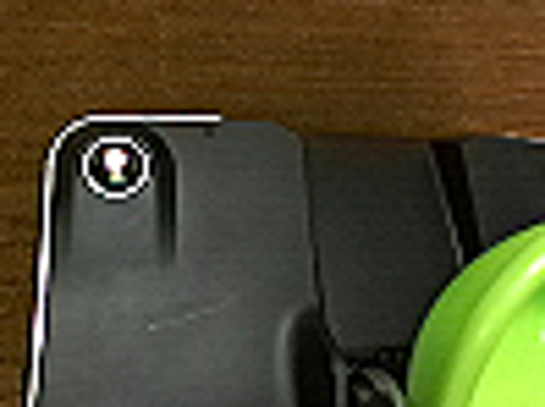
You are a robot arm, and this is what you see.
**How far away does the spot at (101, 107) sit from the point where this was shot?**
74.5 cm

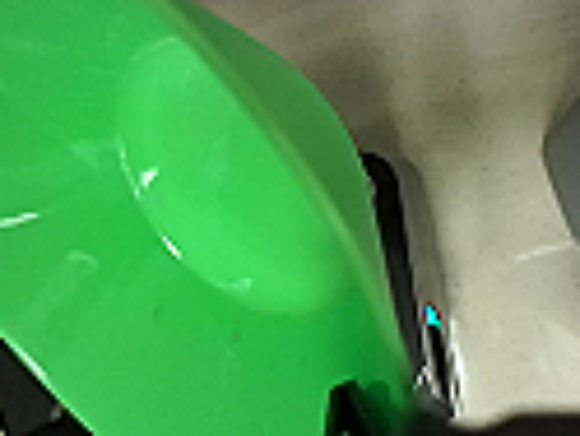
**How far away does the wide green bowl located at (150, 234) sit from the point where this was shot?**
21.7 cm

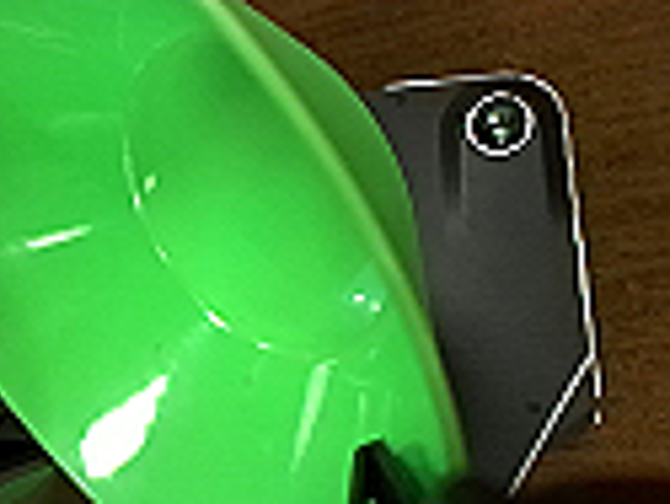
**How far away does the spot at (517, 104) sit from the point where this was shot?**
42.8 cm

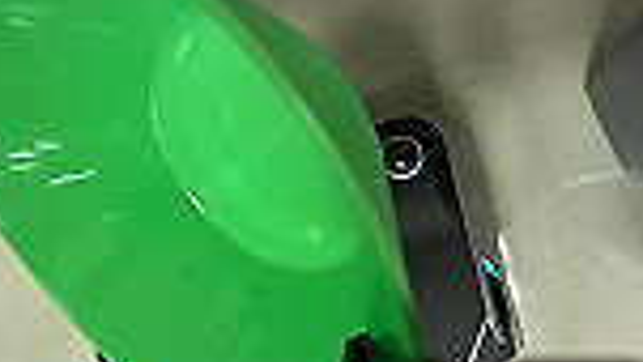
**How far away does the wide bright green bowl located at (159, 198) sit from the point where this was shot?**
20.7 cm

